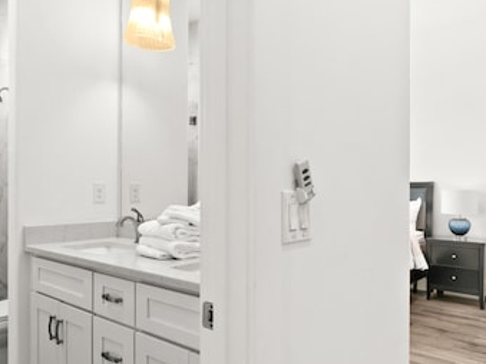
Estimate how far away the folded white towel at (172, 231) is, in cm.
191.2
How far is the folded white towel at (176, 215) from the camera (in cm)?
194.4
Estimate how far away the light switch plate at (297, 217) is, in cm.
103.5
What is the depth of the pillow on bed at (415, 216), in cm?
465.4
